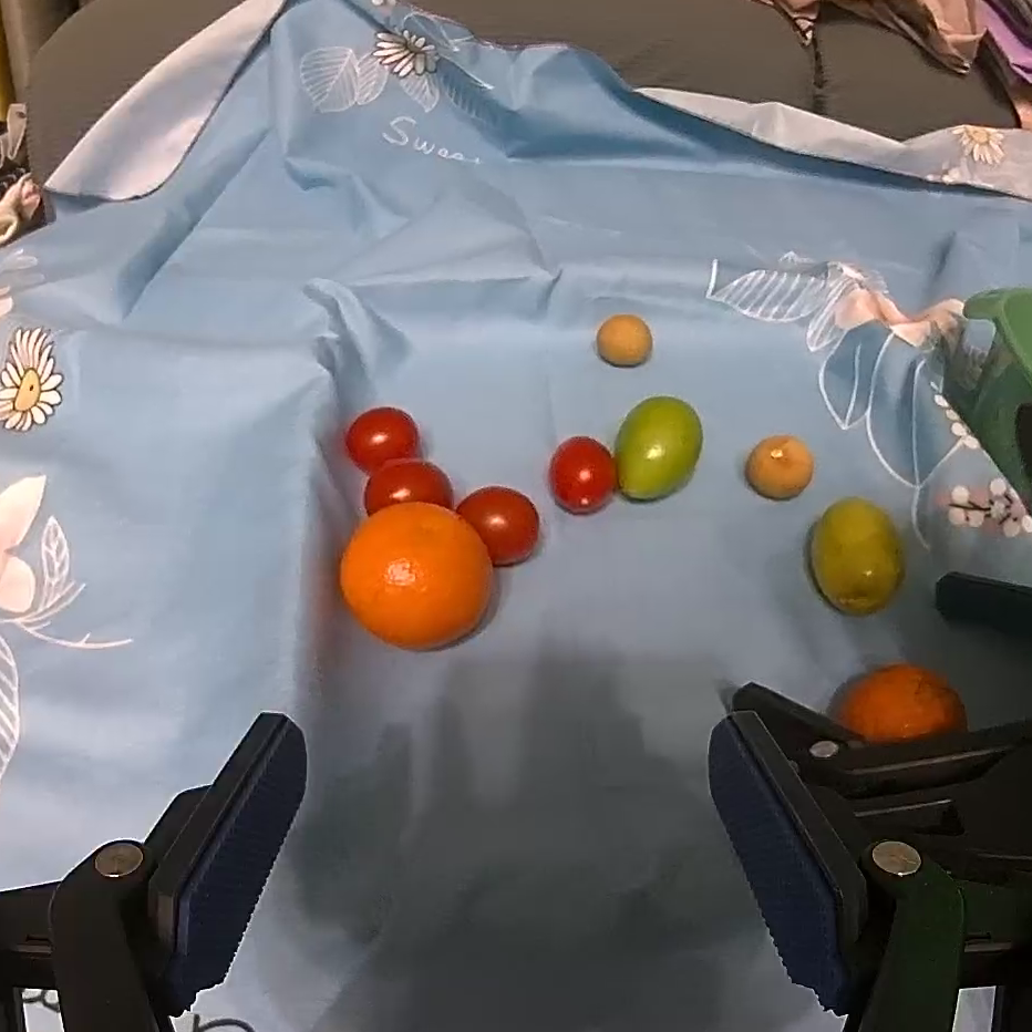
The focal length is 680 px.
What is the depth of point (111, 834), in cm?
16.3
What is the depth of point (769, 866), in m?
0.09
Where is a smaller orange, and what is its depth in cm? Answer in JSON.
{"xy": [895, 704], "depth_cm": 17.0}
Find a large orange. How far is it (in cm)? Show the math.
Location: (415, 575)
Endpoints: (349, 541), (485, 609)
Apparent size = √((485 - 349)² + (609 - 541)²) = 152 px
Actual size ≈ 4.5 cm
Depth = focal length × actual size / apparent size = 680 × 4.5 / 152 = 20.1 cm
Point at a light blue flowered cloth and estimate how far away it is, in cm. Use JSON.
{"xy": [507, 990], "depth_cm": 14.3}
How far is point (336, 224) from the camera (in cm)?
40.5
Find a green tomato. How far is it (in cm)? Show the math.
Location: (661, 435)
Endpoints: (658, 396), (658, 497)
Apparent size = 497 - 396 = 101 px
Actual size ≈ 3.9 cm
Depth = focal length × actual size / apparent size = 680 × 3.9 / 101 = 26.3 cm
